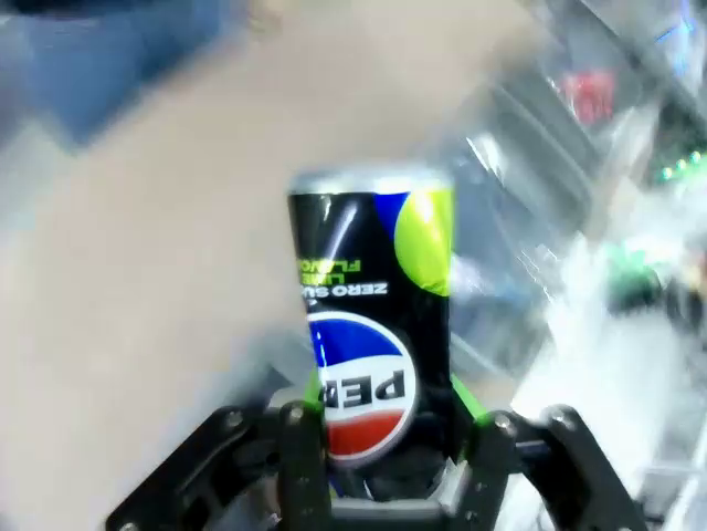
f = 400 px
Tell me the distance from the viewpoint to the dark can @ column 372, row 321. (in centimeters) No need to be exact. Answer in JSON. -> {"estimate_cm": 11}
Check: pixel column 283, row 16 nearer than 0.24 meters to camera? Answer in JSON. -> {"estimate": false}
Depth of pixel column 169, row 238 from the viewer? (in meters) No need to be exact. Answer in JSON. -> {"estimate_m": 0.39}
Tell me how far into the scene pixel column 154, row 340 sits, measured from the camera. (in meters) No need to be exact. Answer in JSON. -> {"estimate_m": 0.37}
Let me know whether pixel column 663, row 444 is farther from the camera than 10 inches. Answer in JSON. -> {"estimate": true}
